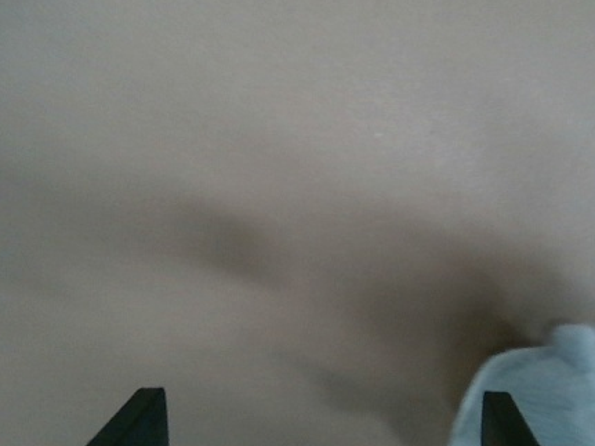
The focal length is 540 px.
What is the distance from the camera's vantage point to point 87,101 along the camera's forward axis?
22.2cm

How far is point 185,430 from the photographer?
0.265 meters

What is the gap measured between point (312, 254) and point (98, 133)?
0.342 ft

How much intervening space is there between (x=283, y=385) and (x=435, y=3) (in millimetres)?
193

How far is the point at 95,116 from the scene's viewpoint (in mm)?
224

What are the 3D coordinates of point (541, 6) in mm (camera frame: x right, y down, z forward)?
(113, -101, 235)

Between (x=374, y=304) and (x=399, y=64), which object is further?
(x=374, y=304)

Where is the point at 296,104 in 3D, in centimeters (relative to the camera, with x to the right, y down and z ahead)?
(0.0, -5.1, 23.3)

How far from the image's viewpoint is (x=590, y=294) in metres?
0.278

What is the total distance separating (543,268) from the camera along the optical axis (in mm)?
270

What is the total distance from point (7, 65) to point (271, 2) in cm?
10.4

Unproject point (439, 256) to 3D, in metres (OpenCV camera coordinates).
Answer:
(0.071, 0.016, 0.260)

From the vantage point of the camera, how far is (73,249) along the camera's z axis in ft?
0.776

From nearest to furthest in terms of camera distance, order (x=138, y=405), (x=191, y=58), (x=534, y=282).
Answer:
(x=138, y=405) < (x=191, y=58) < (x=534, y=282)

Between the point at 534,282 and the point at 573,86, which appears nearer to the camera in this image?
the point at 573,86

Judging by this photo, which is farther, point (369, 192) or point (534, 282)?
point (534, 282)

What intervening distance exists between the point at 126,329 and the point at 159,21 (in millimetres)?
133

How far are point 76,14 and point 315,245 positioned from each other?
0.441 ft

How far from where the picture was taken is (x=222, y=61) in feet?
0.737

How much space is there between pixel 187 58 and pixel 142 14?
23 mm

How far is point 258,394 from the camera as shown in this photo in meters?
0.266

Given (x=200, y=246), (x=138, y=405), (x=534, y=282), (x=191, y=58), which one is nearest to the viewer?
(x=138, y=405)

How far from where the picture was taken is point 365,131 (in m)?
0.240
